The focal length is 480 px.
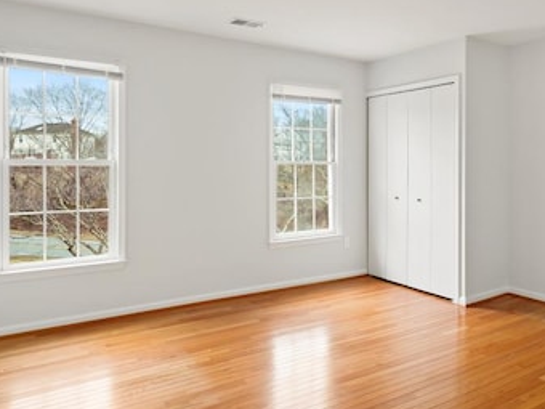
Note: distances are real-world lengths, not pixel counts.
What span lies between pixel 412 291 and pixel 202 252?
220cm

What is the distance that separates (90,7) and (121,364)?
8.65ft

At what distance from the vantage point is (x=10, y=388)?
9.82ft

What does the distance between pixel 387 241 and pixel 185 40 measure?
3.02 meters

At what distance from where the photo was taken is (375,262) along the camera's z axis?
5.61m

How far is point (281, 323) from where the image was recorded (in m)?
4.08

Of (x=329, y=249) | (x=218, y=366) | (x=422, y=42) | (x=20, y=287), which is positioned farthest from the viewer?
(x=329, y=249)

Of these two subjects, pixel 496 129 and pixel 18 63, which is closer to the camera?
pixel 18 63

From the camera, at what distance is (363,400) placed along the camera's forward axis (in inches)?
109

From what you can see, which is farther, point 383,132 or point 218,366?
point 383,132

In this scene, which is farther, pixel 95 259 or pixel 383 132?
pixel 383 132

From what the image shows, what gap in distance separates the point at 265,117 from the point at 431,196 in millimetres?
1862

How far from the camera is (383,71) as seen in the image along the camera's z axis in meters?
5.31

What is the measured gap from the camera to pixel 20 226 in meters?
3.87

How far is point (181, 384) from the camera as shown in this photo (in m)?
3.02

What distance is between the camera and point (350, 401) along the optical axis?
2.76 metres

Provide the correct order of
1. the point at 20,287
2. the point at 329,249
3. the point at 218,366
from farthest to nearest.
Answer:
the point at 329,249 > the point at 20,287 > the point at 218,366

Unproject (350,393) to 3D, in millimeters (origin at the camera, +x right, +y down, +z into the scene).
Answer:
(454, 1079, 2852)

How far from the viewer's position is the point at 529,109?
15.1 ft

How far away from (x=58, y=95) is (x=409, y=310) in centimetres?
351

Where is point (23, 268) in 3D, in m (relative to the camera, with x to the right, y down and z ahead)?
(-1.91, 0.48, 3.88)

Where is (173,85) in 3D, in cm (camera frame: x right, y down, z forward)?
(-88, -108, 435)

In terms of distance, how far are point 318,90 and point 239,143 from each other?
45.0 inches
